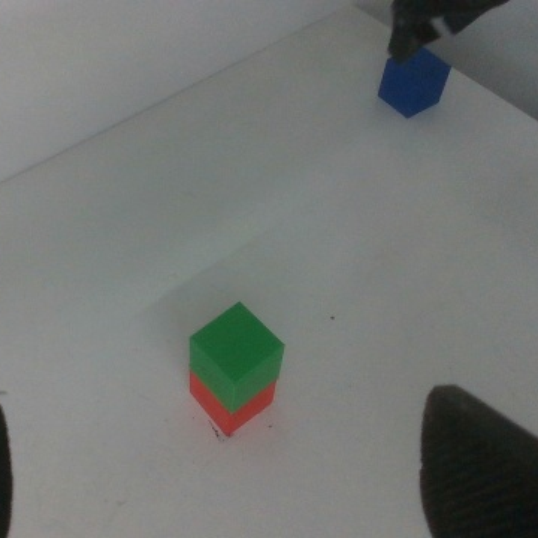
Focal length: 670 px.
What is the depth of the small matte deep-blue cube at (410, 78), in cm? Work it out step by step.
Actual span ≈ 7.2 cm
Edge pixels: (387, 61), (438, 99)
Span in the image = √((438 - 387)² + (99 - 61)²) = 64 px
Depth = focal length · actual span / span in the image = 670 · 7.2 / 64 = 75.4 cm
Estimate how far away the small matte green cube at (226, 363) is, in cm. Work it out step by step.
Actual span ≈ 6.3 cm
Edge pixels: (205, 383), (266, 328)
Span in the image = √((266 - 205)² + (383 - 328)²) = 82 px
Depth = focal length · actual span / span in the image = 670 · 6.3 / 82 = 51.5 cm
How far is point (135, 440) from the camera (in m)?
0.556
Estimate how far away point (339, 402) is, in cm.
56.8
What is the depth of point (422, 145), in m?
0.737
